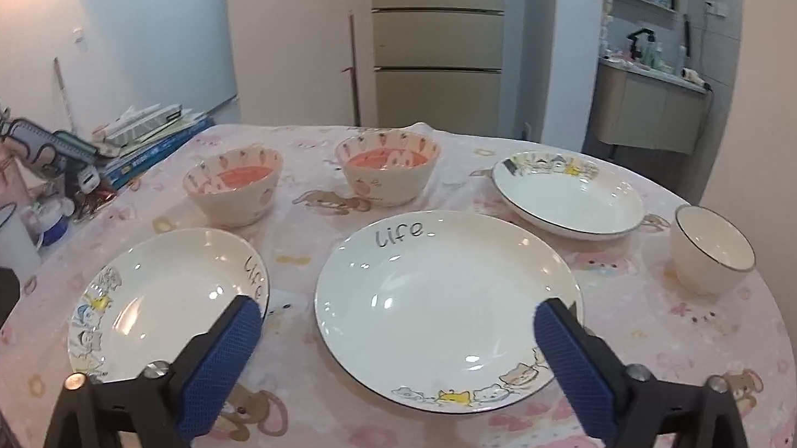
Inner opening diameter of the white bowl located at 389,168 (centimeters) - 11.4 cm
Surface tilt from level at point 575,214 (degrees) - 1 deg
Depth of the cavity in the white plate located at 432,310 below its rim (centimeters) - 2.6 cm
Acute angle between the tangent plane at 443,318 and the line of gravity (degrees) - 89 deg
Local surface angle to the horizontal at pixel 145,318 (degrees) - 2 deg
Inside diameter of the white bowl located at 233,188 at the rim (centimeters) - 11.5 cm
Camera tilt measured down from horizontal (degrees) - 36 deg
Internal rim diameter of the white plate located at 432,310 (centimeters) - 18.8 cm
